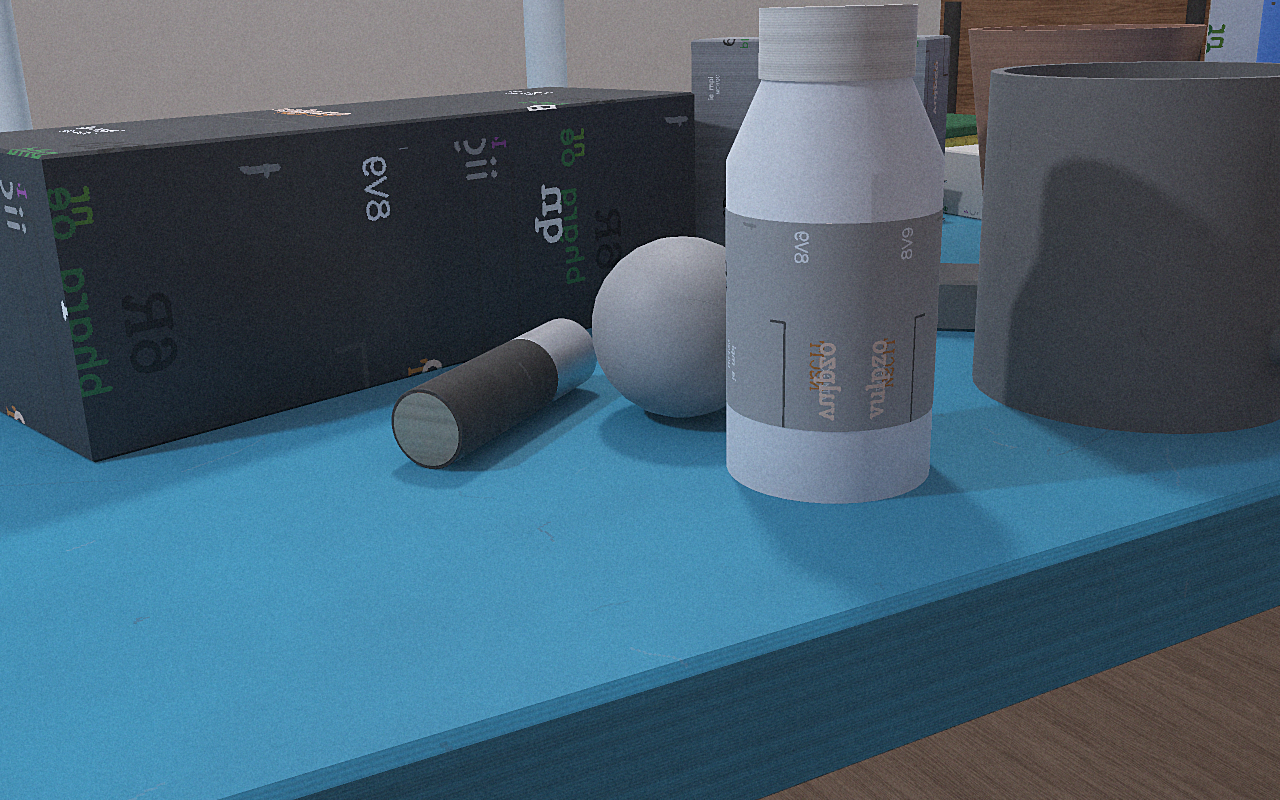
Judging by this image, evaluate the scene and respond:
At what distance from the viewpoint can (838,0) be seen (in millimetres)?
4462

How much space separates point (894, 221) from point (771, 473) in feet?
0.181

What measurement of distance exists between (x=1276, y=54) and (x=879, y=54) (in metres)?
0.164

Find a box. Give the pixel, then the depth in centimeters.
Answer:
(312, 249), 30.3 centimeters

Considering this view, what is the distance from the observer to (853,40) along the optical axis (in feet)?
0.726

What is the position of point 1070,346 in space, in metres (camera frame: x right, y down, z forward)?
(0.098, -0.012, 0.279)

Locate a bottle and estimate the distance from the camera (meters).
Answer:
(833,260), 0.227 meters

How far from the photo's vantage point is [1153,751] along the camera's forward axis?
1.400 metres

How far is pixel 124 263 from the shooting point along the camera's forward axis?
0.270 meters

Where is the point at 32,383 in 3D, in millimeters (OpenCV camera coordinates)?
(-143, -4, 289)

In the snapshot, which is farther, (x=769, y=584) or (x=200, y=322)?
(x=200, y=322)

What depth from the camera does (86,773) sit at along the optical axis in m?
0.161

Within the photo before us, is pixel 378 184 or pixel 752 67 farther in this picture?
pixel 752 67

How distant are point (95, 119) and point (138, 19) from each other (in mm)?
306

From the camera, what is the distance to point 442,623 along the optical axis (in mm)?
198

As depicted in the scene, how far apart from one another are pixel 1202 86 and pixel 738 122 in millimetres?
176

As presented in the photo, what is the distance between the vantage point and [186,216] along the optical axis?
0.911ft

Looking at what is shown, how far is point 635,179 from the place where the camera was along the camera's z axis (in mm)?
380

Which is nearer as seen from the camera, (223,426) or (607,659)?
(607,659)
